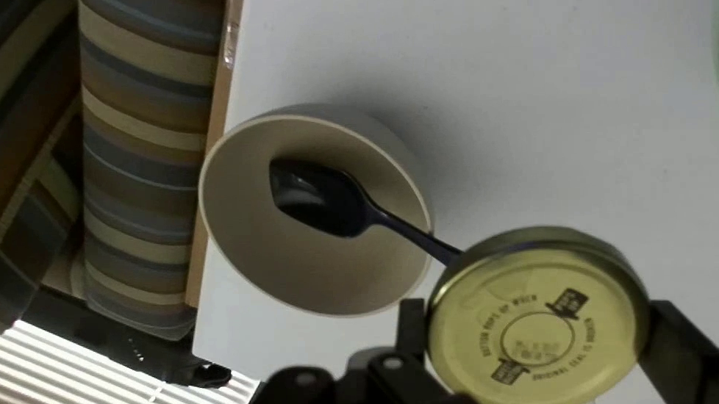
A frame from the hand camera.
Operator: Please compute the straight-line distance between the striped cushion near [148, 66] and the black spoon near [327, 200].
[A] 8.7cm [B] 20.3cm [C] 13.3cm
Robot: B
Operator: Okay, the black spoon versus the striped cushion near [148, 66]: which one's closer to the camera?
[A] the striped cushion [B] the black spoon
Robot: B
